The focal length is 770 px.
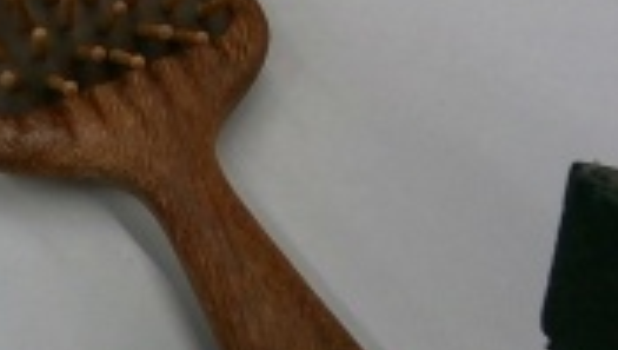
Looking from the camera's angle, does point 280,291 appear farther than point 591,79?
No

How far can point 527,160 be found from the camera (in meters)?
0.194

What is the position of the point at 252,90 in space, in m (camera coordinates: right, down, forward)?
(-0.015, -0.021, 0.190)

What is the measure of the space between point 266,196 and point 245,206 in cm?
1.9

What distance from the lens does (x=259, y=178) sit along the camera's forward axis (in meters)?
0.177

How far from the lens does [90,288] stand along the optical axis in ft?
0.506

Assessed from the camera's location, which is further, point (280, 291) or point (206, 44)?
point (206, 44)

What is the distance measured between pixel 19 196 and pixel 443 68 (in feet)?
0.362

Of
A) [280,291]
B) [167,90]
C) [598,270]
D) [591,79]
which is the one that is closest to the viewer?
[598,270]

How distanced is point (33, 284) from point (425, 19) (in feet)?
0.406

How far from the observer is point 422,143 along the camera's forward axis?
0.191 meters

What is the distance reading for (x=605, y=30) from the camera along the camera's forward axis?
8.74 inches

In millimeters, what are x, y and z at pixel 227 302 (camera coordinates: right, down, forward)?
(-15, 23, 142)

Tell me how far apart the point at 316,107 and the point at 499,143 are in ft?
0.143

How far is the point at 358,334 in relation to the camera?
161mm

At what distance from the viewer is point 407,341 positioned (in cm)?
16.3

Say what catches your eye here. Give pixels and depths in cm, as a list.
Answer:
- handle (284, 323): 14.1 cm

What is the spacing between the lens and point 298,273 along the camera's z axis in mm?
150
